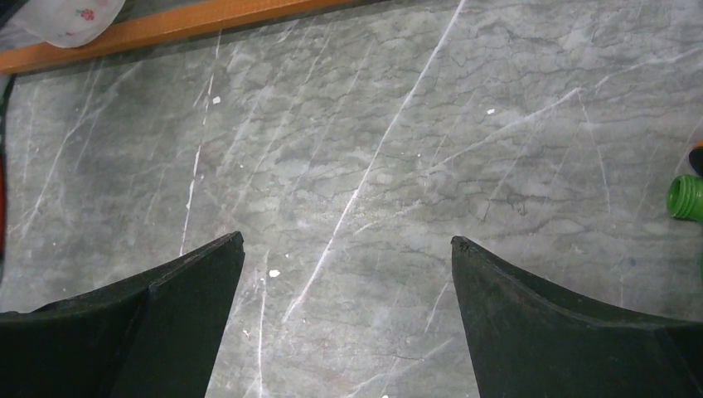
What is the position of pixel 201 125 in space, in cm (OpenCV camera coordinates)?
(-12.3, -5.6, 28.2)

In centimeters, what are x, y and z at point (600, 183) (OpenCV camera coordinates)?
(12.7, -0.7, 18.6)

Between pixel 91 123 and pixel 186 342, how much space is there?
1.040 feet

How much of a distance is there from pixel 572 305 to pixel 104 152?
0.368 meters

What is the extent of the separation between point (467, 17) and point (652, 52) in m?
0.099

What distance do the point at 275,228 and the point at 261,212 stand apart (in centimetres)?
1.6

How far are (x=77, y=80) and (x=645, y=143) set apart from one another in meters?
0.453

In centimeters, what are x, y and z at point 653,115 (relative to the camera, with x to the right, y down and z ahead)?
(15.1, -4.2, 18.2)

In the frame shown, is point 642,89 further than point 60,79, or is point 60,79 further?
point 60,79

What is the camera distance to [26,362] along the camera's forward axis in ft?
0.180

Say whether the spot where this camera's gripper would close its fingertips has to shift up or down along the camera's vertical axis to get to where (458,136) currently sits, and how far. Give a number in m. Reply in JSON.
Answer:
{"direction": "up", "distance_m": 0.055}

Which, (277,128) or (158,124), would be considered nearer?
(277,128)

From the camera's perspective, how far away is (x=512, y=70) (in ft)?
0.681

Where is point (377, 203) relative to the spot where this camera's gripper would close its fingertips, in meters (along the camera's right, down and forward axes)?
(0.018, -0.015, 0.076)

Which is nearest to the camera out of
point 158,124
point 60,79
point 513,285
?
point 513,285

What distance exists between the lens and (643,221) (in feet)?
0.583

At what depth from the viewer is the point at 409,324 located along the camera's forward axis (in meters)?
0.210

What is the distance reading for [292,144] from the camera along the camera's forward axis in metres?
0.252

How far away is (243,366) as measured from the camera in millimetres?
244

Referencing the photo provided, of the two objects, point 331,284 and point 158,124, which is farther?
point 158,124

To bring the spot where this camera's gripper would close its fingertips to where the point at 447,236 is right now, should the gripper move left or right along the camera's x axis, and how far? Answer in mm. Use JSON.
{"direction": "right", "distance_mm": 58}

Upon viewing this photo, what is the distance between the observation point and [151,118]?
11.88 inches

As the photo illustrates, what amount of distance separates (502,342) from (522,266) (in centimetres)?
11.2

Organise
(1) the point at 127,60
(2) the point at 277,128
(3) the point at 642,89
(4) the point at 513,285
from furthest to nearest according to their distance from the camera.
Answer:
(1) the point at 127,60, (2) the point at 277,128, (3) the point at 642,89, (4) the point at 513,285

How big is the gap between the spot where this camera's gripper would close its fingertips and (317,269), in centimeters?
9.2

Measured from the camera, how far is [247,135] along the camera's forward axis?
26.6 centimetres

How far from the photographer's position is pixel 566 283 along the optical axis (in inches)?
7.32
